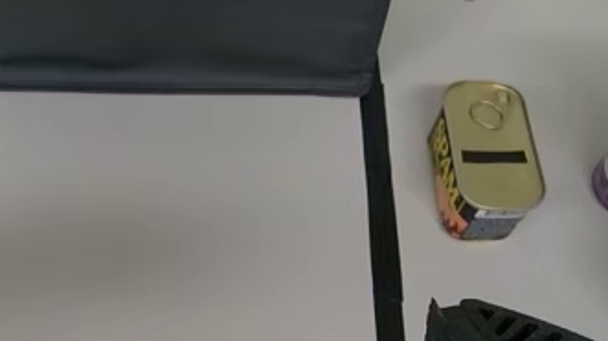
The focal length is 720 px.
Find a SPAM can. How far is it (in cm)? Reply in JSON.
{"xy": [487, 167], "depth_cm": 46.1}
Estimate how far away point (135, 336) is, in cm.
45.9
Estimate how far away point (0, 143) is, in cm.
51.8
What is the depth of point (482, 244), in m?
0.490
